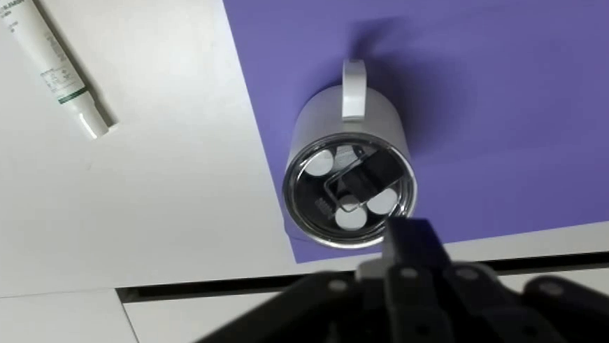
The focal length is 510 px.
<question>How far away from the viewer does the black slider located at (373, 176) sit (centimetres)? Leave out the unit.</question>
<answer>31.8</answer>
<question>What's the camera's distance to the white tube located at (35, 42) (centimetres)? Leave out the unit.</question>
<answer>37.7</answer>
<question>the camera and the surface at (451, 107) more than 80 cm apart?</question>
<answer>no</answer>
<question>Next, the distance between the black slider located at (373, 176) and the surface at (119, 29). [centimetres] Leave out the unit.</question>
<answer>21.8</answer>
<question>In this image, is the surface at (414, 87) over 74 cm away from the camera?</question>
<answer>no</answer>
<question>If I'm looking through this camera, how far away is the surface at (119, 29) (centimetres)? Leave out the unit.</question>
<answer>38.5</answer>
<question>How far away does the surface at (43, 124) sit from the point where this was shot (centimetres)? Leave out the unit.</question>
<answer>42.6</answer>
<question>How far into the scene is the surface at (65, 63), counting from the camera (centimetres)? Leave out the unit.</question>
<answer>38.9</answer>
